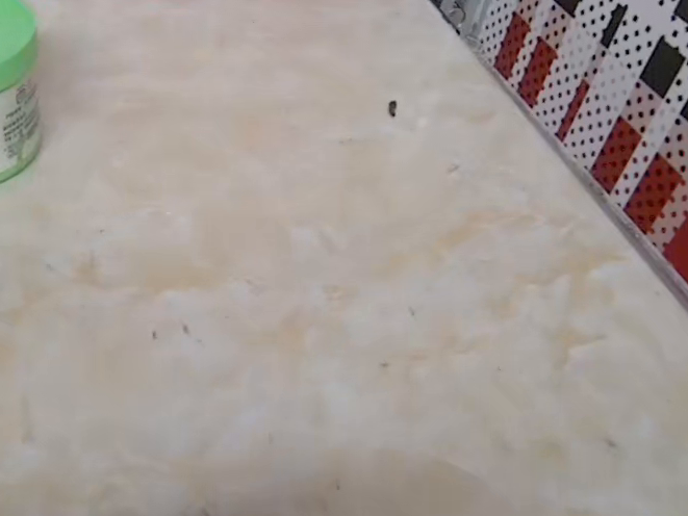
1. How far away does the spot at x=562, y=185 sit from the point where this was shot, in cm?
The camera is 33.5cm from the spot at x=562, y=185.
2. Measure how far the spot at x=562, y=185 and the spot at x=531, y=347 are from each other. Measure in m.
That's roughly 0.096m.
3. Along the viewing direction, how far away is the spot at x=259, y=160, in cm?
Around 30.5cm.
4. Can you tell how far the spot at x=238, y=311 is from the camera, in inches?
About 9.7in.
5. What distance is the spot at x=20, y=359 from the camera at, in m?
The spot at x=20, y=359 sits about 0.213m away.
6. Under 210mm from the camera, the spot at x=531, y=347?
Nope
